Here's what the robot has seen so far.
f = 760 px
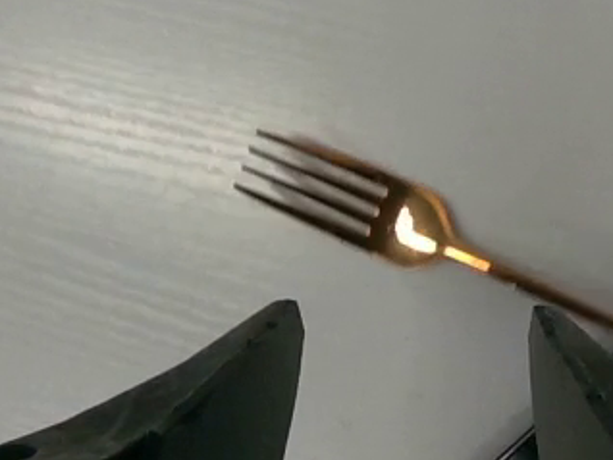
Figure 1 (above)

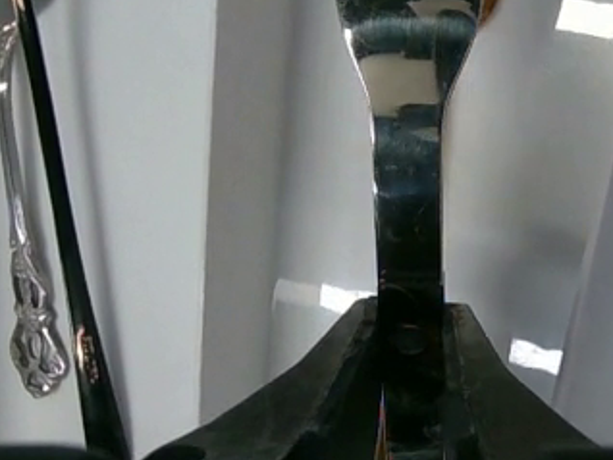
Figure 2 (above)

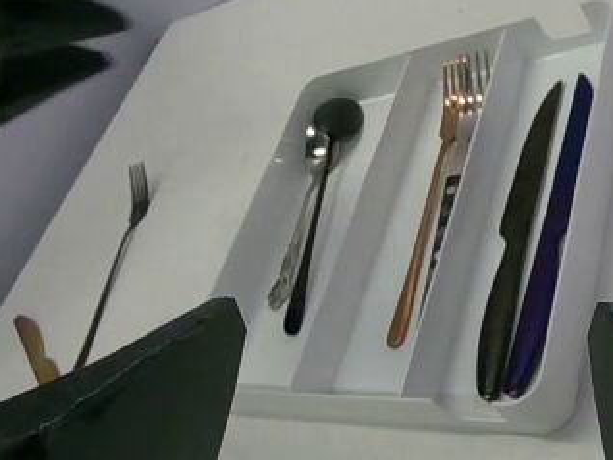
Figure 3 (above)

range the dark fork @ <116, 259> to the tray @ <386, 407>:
40.3 cm.
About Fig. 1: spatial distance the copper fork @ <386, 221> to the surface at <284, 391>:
8.7 cm.
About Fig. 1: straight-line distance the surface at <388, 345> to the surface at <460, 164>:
5.7 cm.
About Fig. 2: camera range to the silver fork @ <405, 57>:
11.4 cm.
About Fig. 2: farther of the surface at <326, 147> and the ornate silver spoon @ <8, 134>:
The ornate silver spoon @ <8, 134>.
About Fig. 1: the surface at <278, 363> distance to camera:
13.4 cm.
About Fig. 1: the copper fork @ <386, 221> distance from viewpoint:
21.7 cm.
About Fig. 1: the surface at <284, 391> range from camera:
14.0 cm.
